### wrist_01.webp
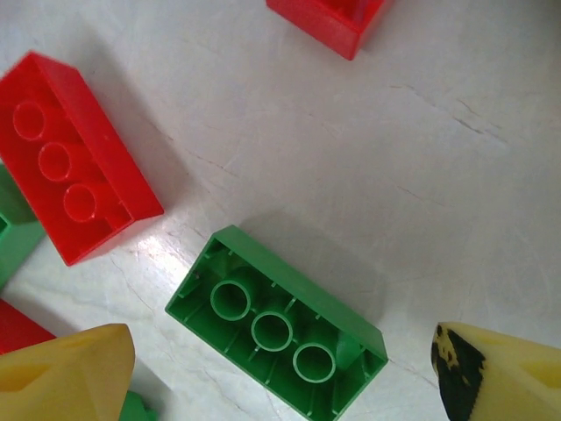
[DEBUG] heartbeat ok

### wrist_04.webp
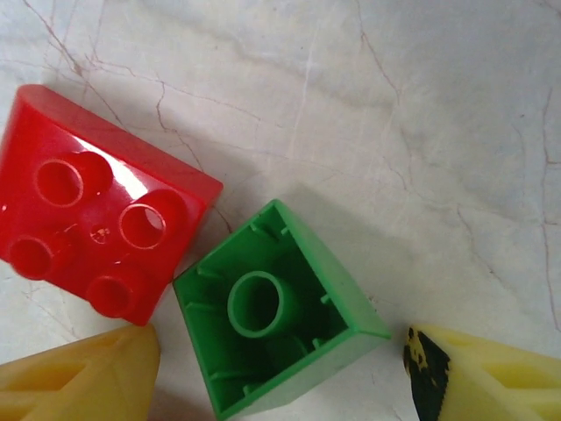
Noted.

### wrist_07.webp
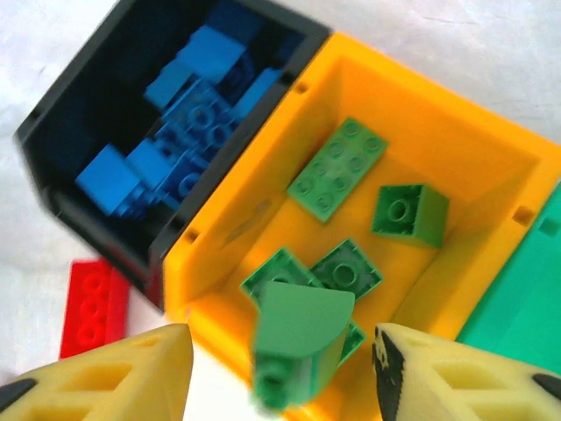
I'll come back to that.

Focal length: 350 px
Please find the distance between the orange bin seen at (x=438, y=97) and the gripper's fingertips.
13.0 cm
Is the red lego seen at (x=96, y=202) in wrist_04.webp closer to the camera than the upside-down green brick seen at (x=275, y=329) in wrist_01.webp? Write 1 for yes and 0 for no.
1
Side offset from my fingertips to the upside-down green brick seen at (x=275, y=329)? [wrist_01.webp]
Left by 0.2 cm
